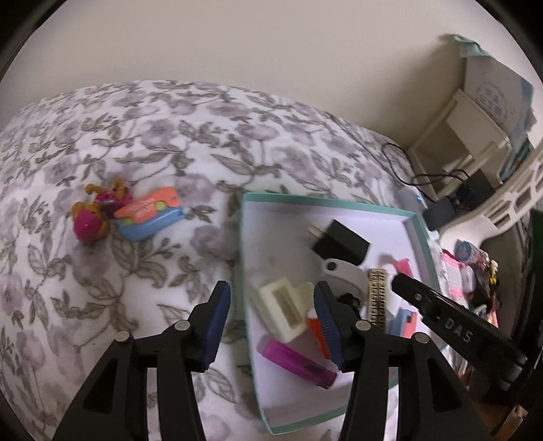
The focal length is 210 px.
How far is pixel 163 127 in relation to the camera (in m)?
0.250

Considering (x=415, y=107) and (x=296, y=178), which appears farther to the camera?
(x=415, y=107)

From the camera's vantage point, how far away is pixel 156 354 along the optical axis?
0.061 m

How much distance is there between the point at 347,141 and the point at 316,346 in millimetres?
362

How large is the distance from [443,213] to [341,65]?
0.359 meters

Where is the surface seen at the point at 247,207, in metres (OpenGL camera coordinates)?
(-0.025, 0.028, -0.219)

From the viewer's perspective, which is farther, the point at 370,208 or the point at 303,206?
the point at 370,208

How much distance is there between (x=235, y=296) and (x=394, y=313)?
0.173m

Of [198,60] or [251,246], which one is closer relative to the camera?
[251,246]

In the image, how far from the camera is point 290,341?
176mm

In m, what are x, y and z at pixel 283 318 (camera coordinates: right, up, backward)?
(0.011, -0.068, -0.157)

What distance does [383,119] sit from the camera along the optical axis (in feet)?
1.414

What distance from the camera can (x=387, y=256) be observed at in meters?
0.259

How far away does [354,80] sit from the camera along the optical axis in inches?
13.73

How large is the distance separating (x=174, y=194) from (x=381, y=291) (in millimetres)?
229

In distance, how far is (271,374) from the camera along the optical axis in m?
0.157

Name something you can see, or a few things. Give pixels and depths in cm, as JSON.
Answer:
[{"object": "cream block", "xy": [285, 305], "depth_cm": 16.8}, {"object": "blue-orange toy", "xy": [149, 214], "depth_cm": 17.2}, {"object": "lighter", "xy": [298, 363], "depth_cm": 16.0}]

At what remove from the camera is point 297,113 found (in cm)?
36.0
